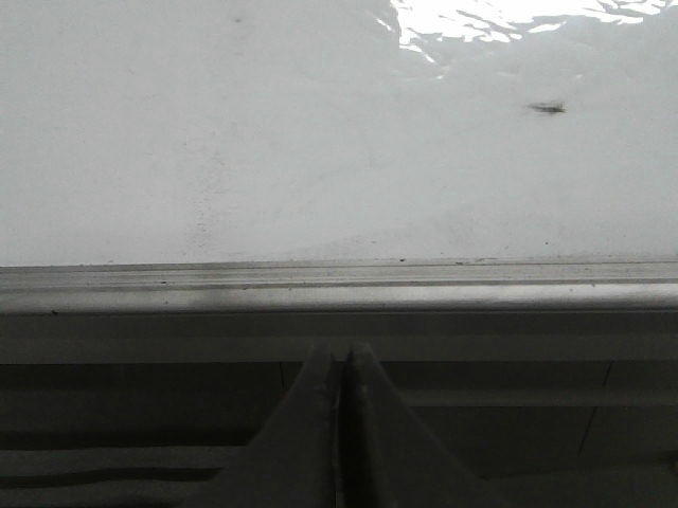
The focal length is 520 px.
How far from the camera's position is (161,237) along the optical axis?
0.211 metres

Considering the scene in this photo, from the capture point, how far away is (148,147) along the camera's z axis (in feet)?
0.714

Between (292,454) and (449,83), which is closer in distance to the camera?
(292,454)

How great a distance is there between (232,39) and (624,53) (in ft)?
0.528

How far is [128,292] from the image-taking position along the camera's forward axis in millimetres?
196

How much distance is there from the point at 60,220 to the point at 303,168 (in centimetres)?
10.1

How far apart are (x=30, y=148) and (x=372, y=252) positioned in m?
0.149

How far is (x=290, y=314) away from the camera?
0.637 feet

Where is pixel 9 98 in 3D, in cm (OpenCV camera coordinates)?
(-14.0, -5.7, 22.4)

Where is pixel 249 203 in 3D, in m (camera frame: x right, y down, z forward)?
(-0.037, -0.012, 0.211)

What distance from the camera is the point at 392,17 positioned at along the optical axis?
22.0 centimetres

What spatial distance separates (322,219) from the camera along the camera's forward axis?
20.8cm

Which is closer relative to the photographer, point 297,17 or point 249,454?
point 249,454

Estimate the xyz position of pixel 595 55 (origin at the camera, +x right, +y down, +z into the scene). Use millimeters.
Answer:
(104, -72, 214)

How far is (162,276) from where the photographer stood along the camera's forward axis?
0.655 ft

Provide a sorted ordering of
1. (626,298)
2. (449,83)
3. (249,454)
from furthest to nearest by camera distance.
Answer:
(449,83)
(626,298)
(249,454)

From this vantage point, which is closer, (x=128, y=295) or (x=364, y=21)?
(x=128, y=295)

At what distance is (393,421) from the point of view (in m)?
0.081

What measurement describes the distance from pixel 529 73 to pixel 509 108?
0.68 inches

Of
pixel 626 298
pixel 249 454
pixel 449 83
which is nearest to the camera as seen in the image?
pixel 249 454

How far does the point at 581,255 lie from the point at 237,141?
0.144m

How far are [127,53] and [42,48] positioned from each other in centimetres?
3.7

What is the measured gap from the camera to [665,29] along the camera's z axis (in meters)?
0.213
